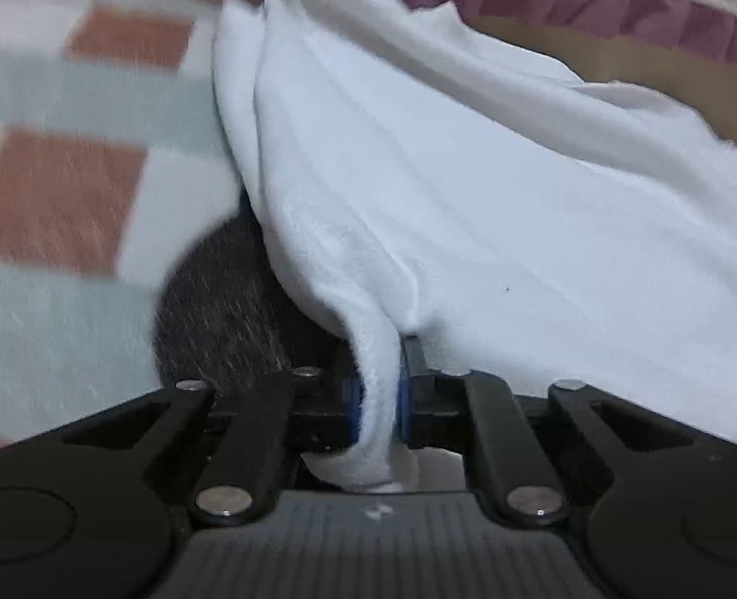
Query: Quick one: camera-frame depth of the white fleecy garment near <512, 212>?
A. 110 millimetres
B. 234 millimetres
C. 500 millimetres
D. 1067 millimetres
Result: B
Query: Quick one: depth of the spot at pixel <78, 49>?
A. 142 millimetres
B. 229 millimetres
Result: B
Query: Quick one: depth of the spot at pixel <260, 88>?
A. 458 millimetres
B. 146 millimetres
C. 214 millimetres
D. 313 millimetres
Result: C
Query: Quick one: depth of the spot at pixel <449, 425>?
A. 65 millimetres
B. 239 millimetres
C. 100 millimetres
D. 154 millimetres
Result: C
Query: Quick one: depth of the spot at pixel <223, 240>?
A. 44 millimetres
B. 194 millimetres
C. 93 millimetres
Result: B
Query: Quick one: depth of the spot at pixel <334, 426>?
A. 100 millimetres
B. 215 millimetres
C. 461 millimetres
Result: A
